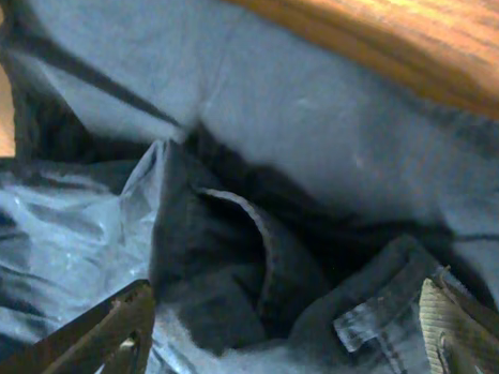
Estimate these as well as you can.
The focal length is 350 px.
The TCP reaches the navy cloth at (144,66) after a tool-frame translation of 10cm to the left, 4cm up and 18cm forward.
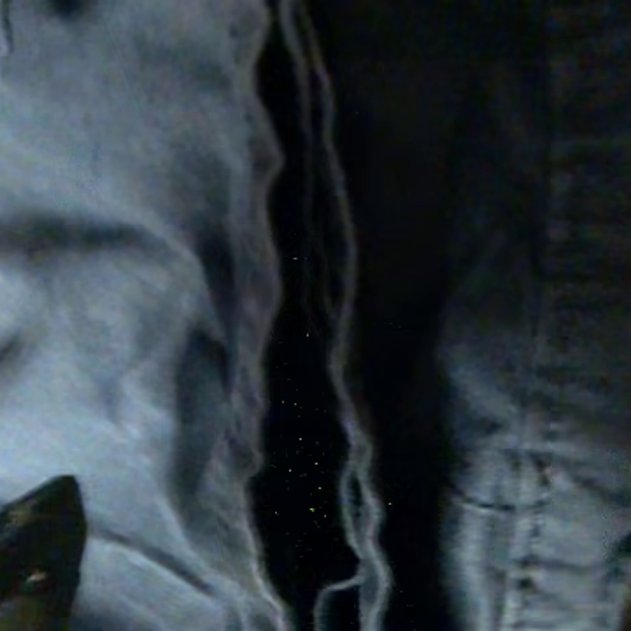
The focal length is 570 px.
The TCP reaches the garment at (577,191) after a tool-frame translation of 3cm to the right, 5cm up and 0cm forward.
